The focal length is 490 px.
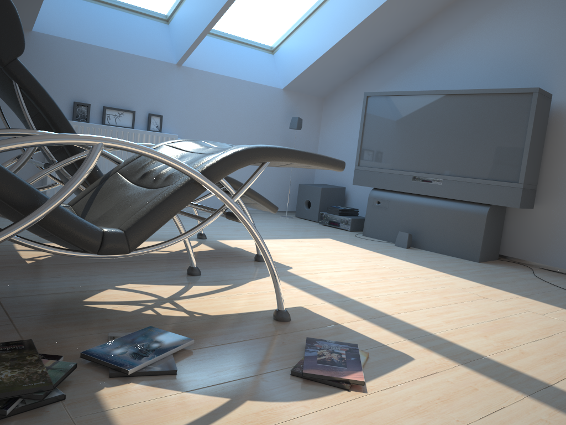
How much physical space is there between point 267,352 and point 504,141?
3162mm

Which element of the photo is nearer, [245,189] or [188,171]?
[188,171]

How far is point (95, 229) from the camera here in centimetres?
156

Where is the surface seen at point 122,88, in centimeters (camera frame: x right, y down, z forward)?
(-152, -118, 465)

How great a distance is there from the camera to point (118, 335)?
65.0 inches

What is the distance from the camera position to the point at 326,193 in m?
5.66

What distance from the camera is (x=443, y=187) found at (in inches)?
172

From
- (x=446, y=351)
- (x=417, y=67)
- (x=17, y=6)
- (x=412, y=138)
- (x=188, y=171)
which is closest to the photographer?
(x=188, y=171)

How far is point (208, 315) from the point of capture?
2.00 meters

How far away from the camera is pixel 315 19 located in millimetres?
5402

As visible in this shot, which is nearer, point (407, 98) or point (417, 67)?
point (407, 98)

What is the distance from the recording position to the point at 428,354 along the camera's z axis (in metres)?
1.84

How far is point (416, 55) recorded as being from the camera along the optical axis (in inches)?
204

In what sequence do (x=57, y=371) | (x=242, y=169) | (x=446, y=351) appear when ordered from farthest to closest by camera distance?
(x=242, y=169) > (x=446, y=351) > (x=57, y=371)

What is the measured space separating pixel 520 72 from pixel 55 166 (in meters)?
3.90

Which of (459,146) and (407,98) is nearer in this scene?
(459,146)

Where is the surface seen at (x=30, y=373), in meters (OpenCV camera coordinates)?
(-0.63, 0.40, 1.23)

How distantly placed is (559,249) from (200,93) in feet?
12.1

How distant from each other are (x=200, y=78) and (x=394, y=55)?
2138 millimetres

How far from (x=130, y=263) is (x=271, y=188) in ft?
11.0

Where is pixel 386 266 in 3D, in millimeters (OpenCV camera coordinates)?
(732, 383, 3481)

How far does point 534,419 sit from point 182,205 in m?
1.28

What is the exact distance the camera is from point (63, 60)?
14.1 feet
